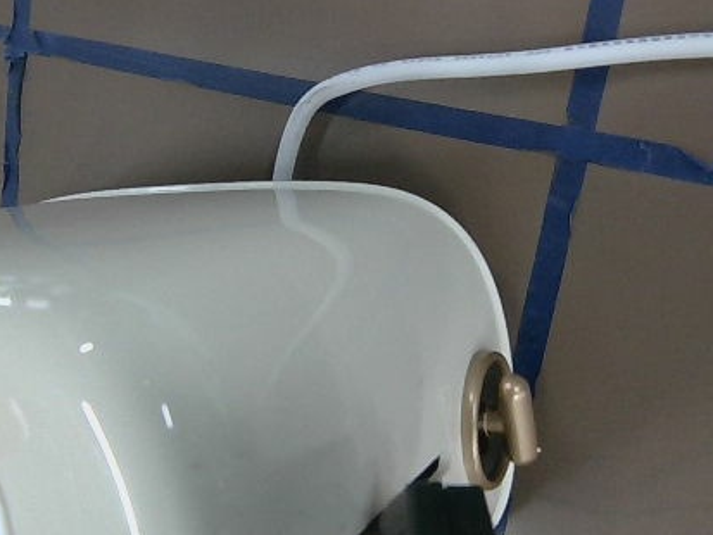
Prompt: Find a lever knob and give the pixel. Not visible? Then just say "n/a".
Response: (499, 418)

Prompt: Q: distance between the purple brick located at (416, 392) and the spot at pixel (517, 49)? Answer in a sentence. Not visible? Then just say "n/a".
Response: n/a

